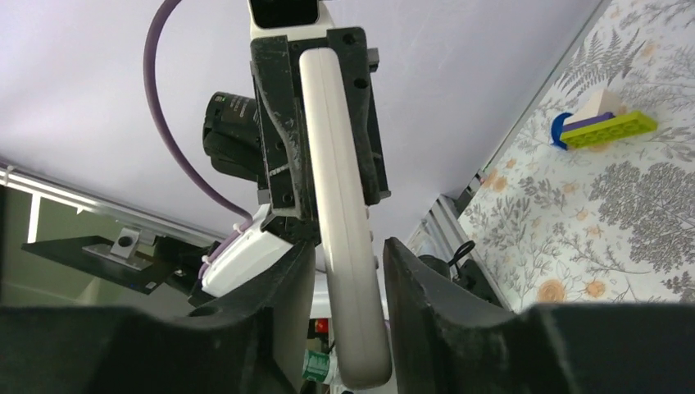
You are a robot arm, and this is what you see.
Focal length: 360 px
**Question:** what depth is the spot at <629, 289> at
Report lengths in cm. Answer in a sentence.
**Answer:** The spot at <629, 289> appears at a camera distance of 35.0 cm.

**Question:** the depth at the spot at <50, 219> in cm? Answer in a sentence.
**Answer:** The image puts the spot at <50, 219> at a depth of 239.7 cm.

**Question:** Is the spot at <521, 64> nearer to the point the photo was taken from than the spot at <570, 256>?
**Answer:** No

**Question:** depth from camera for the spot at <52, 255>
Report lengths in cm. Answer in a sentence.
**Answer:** The camera sees the spot at <52, 255> at a depth of 60.2 cm.

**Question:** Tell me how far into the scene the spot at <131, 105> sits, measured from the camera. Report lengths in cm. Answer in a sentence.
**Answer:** The spot at <131, 105> has a depth from the camera of 63.6 cm.

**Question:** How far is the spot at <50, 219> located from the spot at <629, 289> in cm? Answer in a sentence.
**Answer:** As the crow flies, the spot at <50, 219> to the spot at <629, 289> is 310.5 cm.

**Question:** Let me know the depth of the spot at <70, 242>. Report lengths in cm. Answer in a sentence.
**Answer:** From the viewpoint of this photo, the spot at <70, 242> is 66.6 cm away.

